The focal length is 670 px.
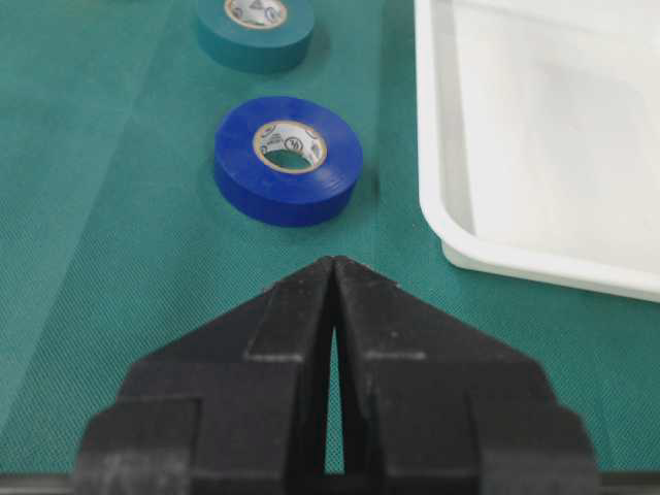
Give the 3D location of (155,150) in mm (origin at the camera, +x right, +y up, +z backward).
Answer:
(-80, 50, -316)

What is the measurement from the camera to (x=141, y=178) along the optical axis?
11.95 inches

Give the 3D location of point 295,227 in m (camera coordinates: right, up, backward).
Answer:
(-0.014, 0.013, -0.302)

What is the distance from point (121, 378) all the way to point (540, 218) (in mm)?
212

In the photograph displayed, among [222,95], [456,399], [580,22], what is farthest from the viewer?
[580,22]

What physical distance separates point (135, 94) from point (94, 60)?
3.3 centimetres

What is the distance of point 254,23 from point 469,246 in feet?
0.579

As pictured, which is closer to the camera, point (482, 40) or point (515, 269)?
point (515, 269)

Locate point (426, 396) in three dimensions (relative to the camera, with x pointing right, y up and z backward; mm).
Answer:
(13, -18, -85)

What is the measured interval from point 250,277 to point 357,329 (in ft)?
0.626

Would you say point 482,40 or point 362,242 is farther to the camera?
point 482,40

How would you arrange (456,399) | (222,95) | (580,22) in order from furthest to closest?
1. (580,22)
2. (222,95)
3. (456,399)

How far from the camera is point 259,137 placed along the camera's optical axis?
30.3 cm

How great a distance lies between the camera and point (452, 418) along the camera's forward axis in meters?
0.080

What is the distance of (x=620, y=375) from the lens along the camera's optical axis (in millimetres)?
284

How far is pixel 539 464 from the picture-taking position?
7.7 centimetres

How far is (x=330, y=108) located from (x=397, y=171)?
53 mm

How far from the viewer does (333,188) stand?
29.4 cm

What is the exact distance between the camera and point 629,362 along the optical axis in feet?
0.949

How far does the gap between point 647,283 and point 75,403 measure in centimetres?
23.3

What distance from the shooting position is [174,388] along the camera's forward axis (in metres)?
0.085

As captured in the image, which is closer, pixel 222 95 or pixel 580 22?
pixel 222 95

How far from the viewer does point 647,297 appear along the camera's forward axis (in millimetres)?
301
